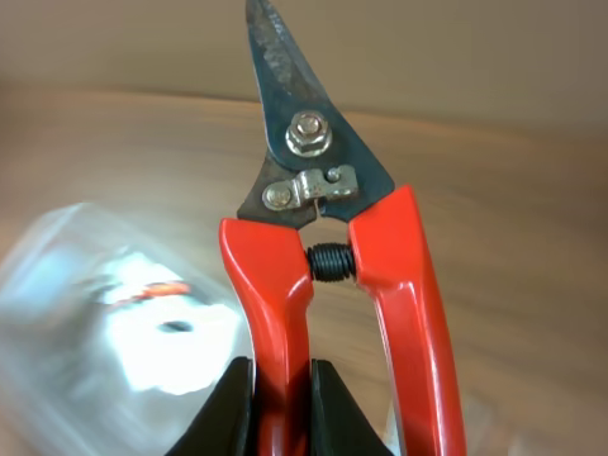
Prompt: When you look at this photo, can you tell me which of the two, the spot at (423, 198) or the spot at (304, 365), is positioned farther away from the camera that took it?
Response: the spot at (423, 198)

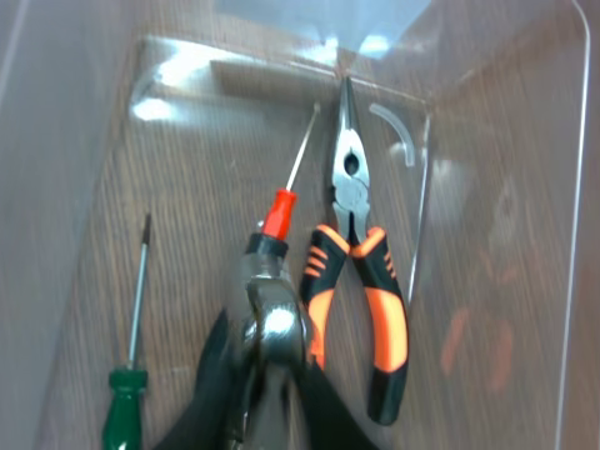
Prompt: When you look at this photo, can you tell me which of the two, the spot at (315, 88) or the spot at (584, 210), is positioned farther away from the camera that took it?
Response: the spot at (584, 210)

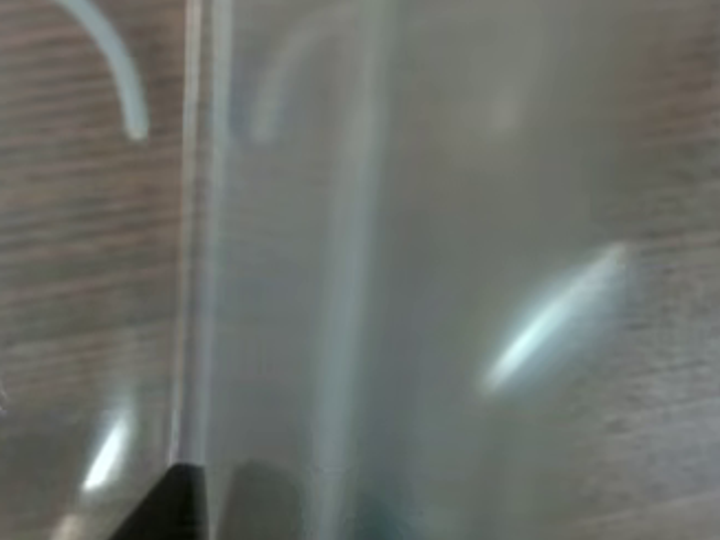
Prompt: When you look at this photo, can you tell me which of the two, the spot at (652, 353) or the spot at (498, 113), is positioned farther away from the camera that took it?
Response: the spot at (652, 353)

